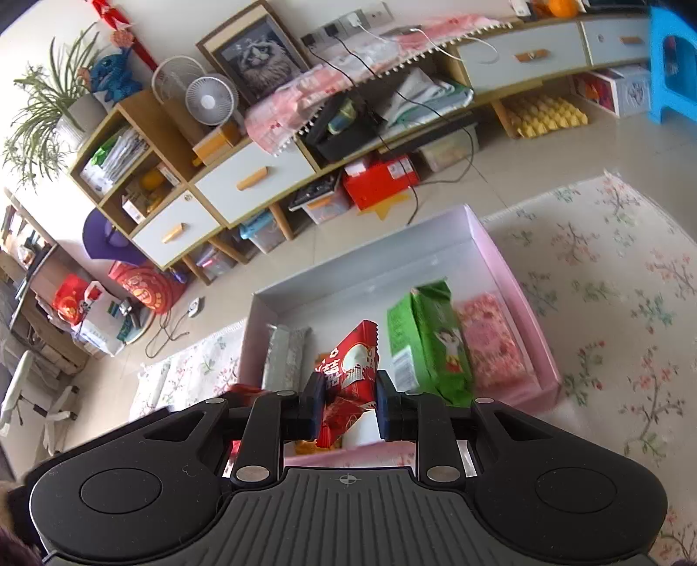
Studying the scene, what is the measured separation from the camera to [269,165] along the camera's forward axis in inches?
35.59

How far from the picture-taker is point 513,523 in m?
0.040

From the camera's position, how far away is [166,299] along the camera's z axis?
4.361ft

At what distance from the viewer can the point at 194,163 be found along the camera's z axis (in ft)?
3.041

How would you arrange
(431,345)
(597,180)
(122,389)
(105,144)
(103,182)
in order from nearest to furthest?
(431,345) < (597,180) < (105,144) < (103,182) < (122,389)

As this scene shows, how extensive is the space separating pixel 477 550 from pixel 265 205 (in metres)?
1.073

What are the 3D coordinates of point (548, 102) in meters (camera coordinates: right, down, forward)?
(0.727, -0.724, 0.859)

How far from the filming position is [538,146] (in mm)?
811

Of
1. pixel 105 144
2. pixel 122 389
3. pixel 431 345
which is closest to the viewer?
pixel 431 345

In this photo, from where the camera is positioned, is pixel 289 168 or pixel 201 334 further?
pixel 201 334

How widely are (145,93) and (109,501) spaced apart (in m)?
1.236

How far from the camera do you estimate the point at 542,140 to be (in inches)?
32.26

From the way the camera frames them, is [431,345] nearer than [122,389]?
Yes

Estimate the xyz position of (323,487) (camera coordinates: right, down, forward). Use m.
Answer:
(-0.005, 0.035, 0.053)

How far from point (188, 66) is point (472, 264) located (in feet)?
3.727

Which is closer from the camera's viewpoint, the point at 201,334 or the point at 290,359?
the point at 290,359

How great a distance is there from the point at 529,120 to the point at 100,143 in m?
1.474

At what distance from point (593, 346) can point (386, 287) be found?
0.663ft

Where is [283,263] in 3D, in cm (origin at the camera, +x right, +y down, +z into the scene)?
(-22.3, -12.8, 109.1)

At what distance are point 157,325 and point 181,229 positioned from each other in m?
0.579

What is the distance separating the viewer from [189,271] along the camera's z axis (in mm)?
1290

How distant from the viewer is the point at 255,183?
93.4 cm

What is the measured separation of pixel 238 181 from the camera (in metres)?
0.929
